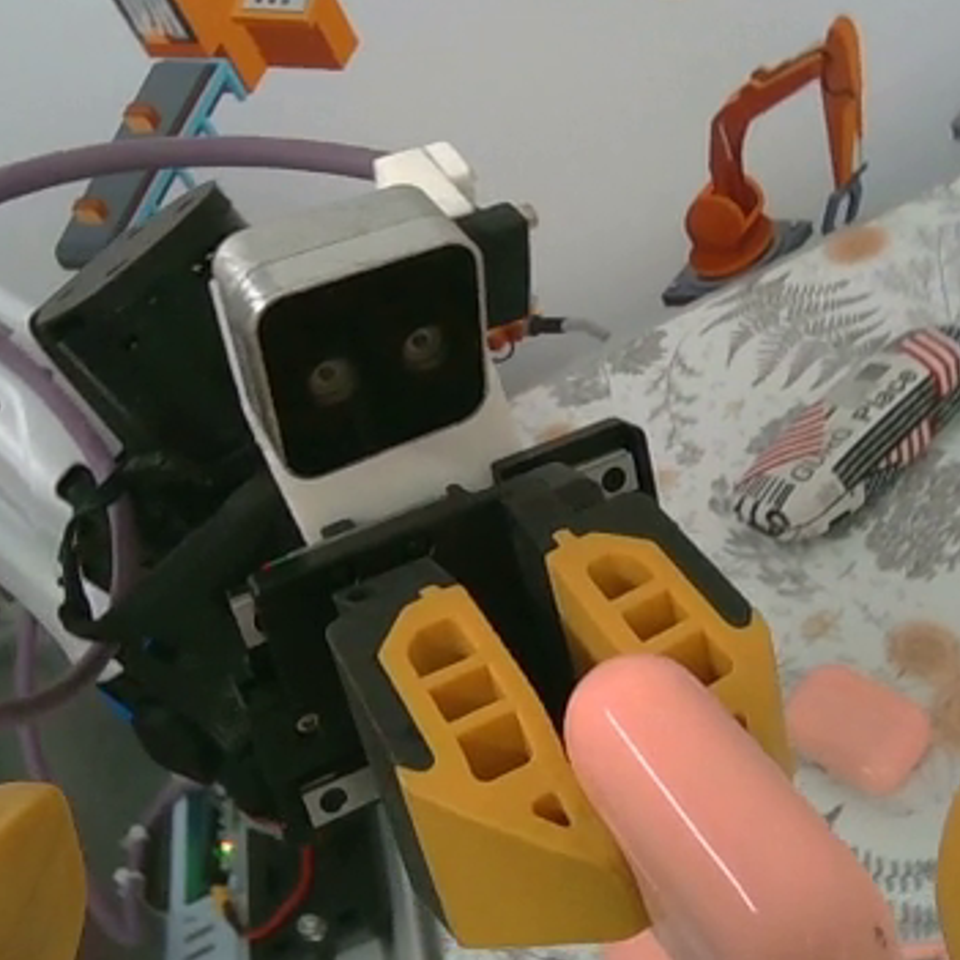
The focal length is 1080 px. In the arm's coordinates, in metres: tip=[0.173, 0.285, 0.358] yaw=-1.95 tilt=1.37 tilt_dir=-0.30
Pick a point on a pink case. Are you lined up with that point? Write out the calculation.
Pink case: at (778, 925)
Going straight down, the gripper lands: below the image
Error right in the image ≈ 0.015 m
Error up in the image ≈ 0.011 m
Image right, in the arm's axes = (cos(yaw), sin(yaw)) = (cos(-1.95), sin(-1.95)) = (-0.370, -0.929)
Image up, in the arm's axes = (-sin(yaw), cos(yaw)) = (0.929, -0.370)
Move = error right × image right + error up × image up = 0.015 × (-0.370, -0.929) + 0.011 × (0.929, -0.370) = (0.005, -0.018) m
Target = tip + move = (0.173, 0.285) + (0.005, -0.018) = (0.178, 0.267) m
Length of the move = √(0.005² + (-0.018)²) = 0.019 m
Lined up (within 0.02 m)? 0.019 < 0.02, so yes
